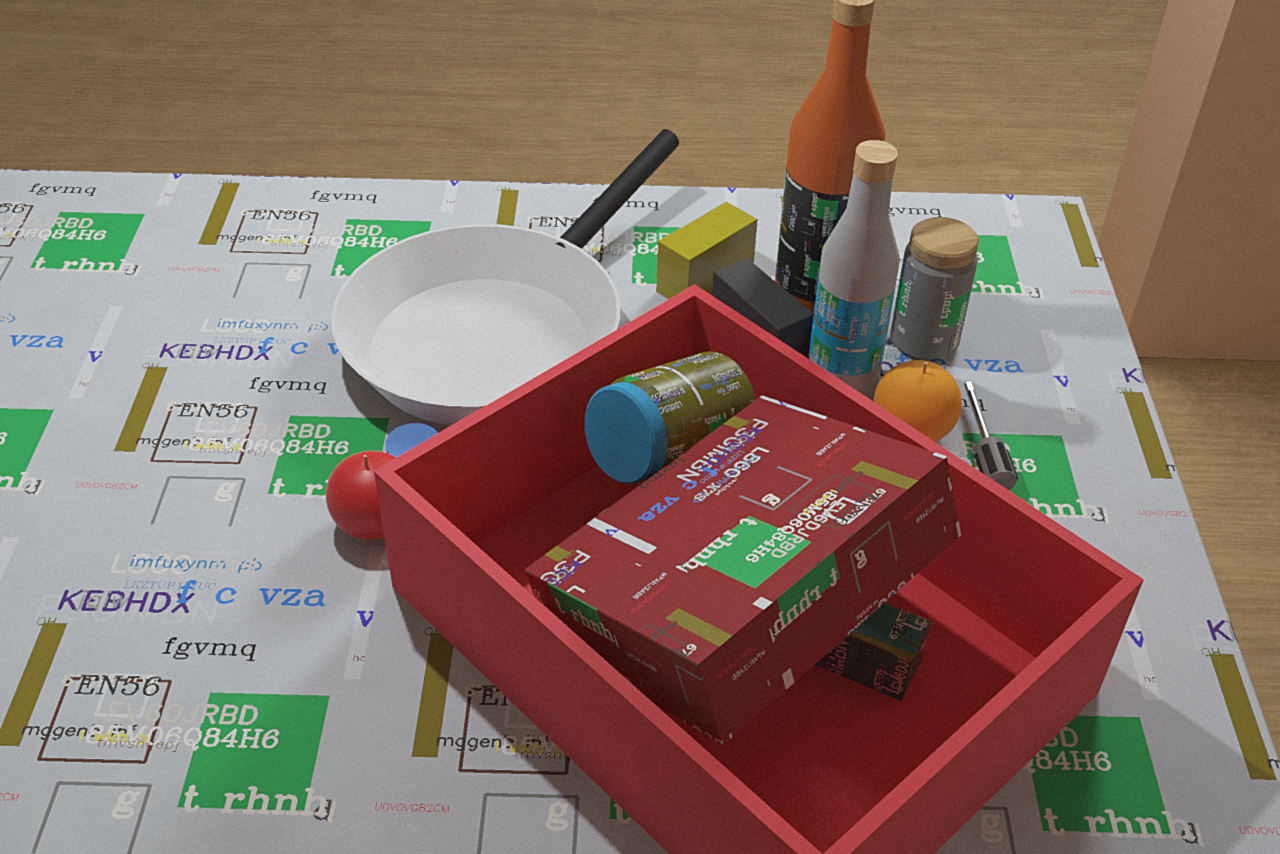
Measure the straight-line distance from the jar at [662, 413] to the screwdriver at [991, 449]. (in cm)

30 centimeters

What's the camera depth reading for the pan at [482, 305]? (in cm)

126 centimeters

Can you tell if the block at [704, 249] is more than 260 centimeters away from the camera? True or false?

false

